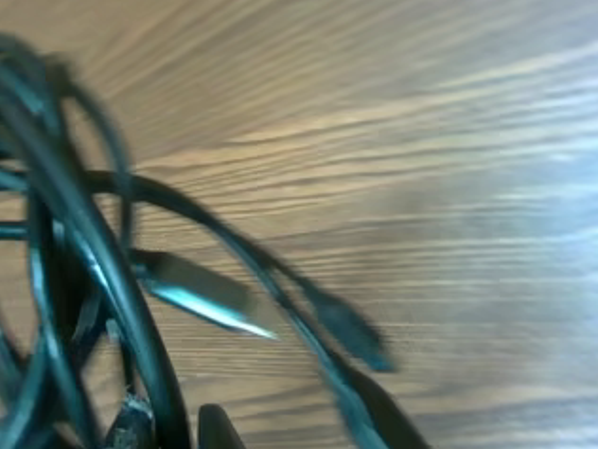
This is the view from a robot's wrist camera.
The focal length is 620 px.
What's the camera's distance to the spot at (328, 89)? About 39.7 cm.
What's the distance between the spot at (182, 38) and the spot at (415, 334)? About 27.6 cm.
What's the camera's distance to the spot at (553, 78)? About 33.5 cm.
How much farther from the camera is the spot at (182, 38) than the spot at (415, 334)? About 10.7 cm.
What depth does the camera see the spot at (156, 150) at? About 46.5 cm.
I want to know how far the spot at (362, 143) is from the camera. About 38.3 cm.
